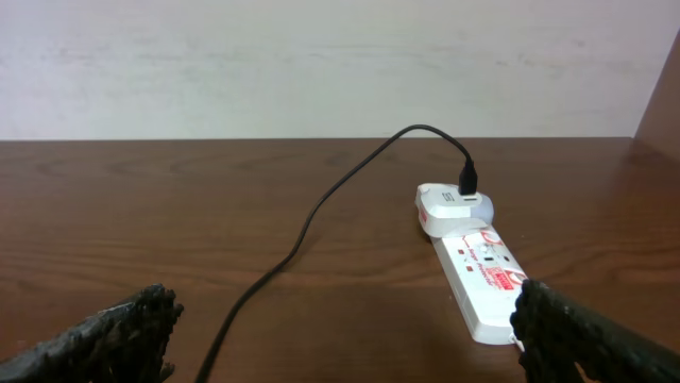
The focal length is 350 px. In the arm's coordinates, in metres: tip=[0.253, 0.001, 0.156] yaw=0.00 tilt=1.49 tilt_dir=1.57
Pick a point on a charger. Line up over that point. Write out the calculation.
Charger: at (468, 179)
Where the gripper would land: below the picture
Error right in the picture ≈ 0.127 m
Error up in the picture ≈ 0.240 m
Picture right, in the arm's axes = (cos(yaw), sin(yaw)) = (cos(0.00), sin(0.00)) = (1.000, 0.000)
Picture up, in the arm's axes = (-sin(yaw), cos(yaw)) = (0.000, 1.000)
Move = error right * picture right + error up * picture up = 0.127 * (1.000, 0.000) + 0.240 * (0.000, 1.000) = (0.127, 0.240) m
New position = tip + move = (0.253, 0.001) + (0.127, 0.240) = (0.380, 0.241) m
Length of the move = sqrt(0.127^2 + 0.240^2) = 0.272 m
Lined up already (within 0.02 m)? 0.272 >= 0.02, so no
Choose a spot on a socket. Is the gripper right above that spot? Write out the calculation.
Socket: at (480, 273)
Where the gripper would land: below the picture
Error right in the picture ≈ 0.120 m
Error up in the picture ≈ 0.159 m
Picture right, in the arm's axes = (cos(yaw), sin(yaw)) = (cos(0.00), sin(0.00)) = (1.000, 0.000)
Picture up, in the arm's axes = (-sin(yaw), cos(yaw)) = (0.000, 1.000)
Move = error right * picture right + error up * picture up = 0.120 * (1.000, 0.000) + 0.159 * (0.000, 1.000) = (0.120, 0.159) m
New position = tip + move = (0.253, 0.001) + (0.120, 0.159) = (0.373, 0.160) m
Length of the move = sqrt(0.120^2 + 0.159^2) = 0.199 m
Lined up (within 0.02 m)? 0.199 >= 0.02, so no
